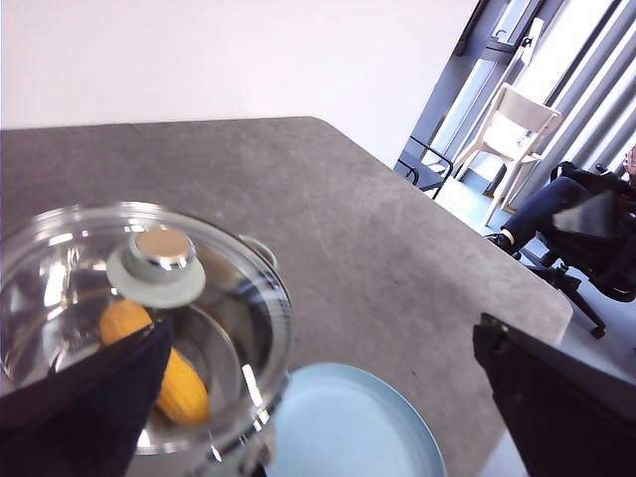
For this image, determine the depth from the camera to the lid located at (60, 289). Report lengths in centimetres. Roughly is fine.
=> 39 cm
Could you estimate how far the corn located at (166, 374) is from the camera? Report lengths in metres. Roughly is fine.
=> 0.09 m
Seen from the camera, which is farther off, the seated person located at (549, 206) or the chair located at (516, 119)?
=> the chair
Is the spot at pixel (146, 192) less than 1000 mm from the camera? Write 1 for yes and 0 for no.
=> 1
